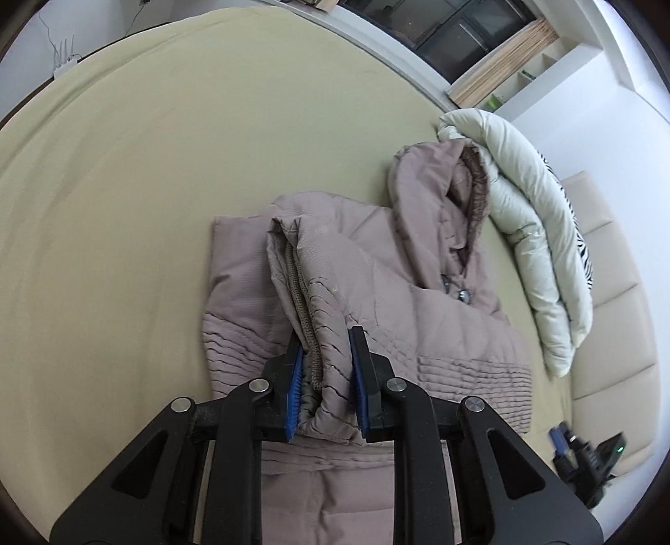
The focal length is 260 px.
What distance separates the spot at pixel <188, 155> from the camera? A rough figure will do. The range from the camera to the spot at pixel <188, 155> is 22 cm.
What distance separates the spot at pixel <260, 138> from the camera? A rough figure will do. The range from the camera to the spot at pixel <260, 138> is 28 cm.
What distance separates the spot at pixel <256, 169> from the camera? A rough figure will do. The range from the camera to the spot at pixel <256, 169> is 26 cm.
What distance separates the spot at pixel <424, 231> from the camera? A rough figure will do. The range from the camera to the spot at pixel <424, 231> is 31 cm.
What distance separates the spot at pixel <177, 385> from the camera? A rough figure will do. The range from the camera to the spot at pixel <177, 385> is 13 cm.
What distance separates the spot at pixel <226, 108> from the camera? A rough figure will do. The range from the camera to the spot at pixel <226, 108> is 28 cm.
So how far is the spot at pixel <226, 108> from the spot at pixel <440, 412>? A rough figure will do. A straight line from the spot at pixel <226, 108> to the spot at pixel <440, 412> would be 38 cm long.
